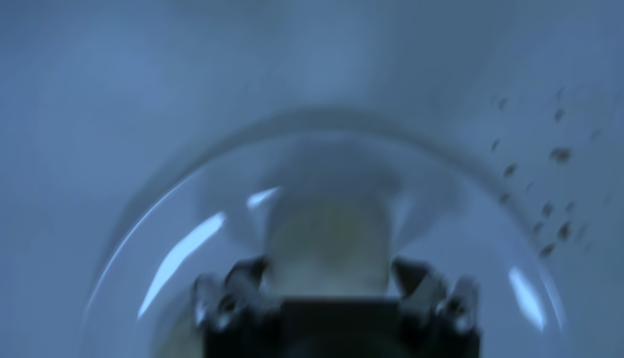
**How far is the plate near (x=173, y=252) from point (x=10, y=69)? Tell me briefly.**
17.2 cm

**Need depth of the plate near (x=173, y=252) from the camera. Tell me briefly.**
Its depth is about 22.7 cm.

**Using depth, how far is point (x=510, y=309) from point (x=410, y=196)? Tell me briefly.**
Estimated: 10.8 cm.

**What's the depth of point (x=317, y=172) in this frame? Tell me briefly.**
23.1 cm or so.

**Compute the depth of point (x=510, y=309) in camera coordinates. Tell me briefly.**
Approximately 24.1 cm.

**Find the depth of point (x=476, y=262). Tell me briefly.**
That's 24.1 cm.

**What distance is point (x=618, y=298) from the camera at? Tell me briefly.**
Looks like 24.7 cm.

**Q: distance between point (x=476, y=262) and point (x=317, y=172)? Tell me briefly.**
I get 12.9 cm.

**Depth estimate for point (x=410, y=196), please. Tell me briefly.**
It's 23.7 cm away.

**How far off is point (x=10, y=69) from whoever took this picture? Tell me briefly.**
The depth is 24.0 cm.

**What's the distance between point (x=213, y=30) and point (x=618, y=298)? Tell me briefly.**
34.9 cm or so.

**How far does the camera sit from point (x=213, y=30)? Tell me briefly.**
24.5 cm.

